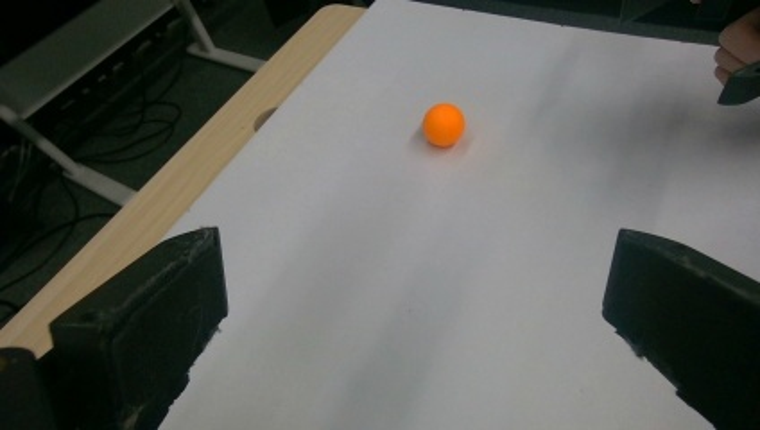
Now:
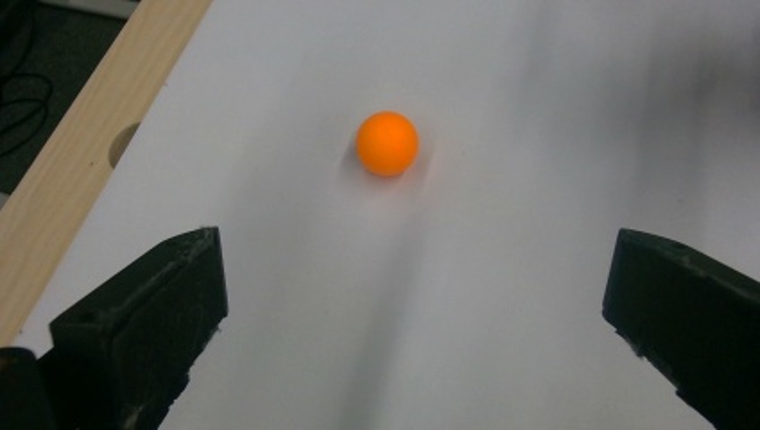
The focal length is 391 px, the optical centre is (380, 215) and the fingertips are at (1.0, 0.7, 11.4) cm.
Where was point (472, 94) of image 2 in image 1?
[508, 107]
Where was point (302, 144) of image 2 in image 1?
[386, 125]
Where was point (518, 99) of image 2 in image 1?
[540, 114]
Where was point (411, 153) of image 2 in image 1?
[459, 131]
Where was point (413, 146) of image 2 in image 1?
[461, 127]
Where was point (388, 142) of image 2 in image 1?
[444, 122]
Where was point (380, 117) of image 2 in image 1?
[442, 106]
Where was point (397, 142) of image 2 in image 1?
[450, 122]
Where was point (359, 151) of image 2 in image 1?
[425, 126]
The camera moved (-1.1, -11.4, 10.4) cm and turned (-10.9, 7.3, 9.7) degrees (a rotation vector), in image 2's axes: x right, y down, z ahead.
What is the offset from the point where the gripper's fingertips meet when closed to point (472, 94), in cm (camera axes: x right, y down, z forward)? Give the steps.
In image 1: (508, 107)
Lens distortion: small
Corrected for the turn = (508, 107) rotated by (10.9, -7.3, -9.7) degrees = (436, 9)
Disparity in y = 9 − 94 = -85 px
Pixels from centre = 9 − 215 = -206 px
Depth = (focal length × move down − pixels from centre × move ahead) ÷ disparity = (391 × (-11.4) − (-206) × 10.4) ÷ (-85) = (-4457.4 − (-2142.4)) ÷ (-85) = -2315 ÷ (-85) = 27.2 cm
Right of the camera = (x − centre x) × depth ÷ focal length = (472 − 380) × 27.2 ÷ 391 = 6.4 cm
Down from the camera = (y − centre y) × depth ÷ focal length = (94 − 215) × 27.2 ÷ 391 = -8.4 cm
Offset = (right, down, depth) − fingertips = (6.4, -8.4, 27.2) − (1.0, 0.7, 11.4) = (5.4, -9.1, 15.8) cm
Between the fingers? no
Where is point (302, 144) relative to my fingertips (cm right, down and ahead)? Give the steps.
In image 1: (386, 125)
Lens distortion: small
Corrected for the turn = (386, 125) rotated by (10.9, -7.3, -9.7) degrees = (312, 46)
Disparity in y = 46 − 144 = -98 px
Pixels from centre = 46 − 215 = -169 px
Depth = (focal length × move down − pixels from centre × move ahead) ÷ disparity = (391 × (-11.4) − (-169) × 10.4) ÷ (-98) = (-4457.4 − (-1757.6)) ÷ (-98) = -2699.8 ÷ (-98) = 27.5 cm
Right of the camera = (x − centre x) × depth ÷ focal length = (302 − 380) × 27.5 ÷ 391 = -5.5 cm
Down from the camera = (y − centre y) × depth ÷ focal length = (144 − 215) × 27.5 ÷ 391 = -5.0 cm
Offset = (right, down, depth) − fingertips = (-5.5, -5.0, 27.5) − (1.0, 0.7, 11.4) = (-6.5, -5.7, 16.1) cm
Between the fingers? no
